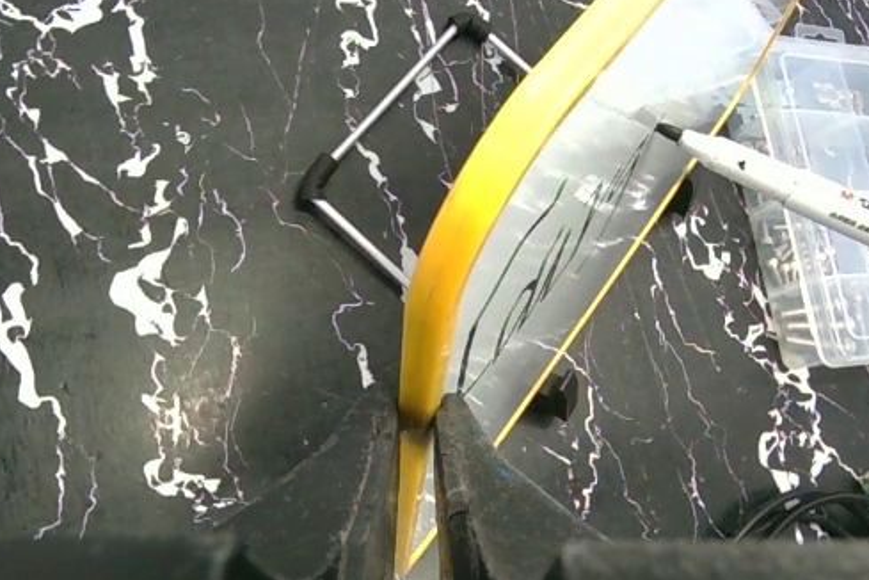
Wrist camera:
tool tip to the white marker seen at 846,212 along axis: 5.2 cm
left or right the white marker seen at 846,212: right
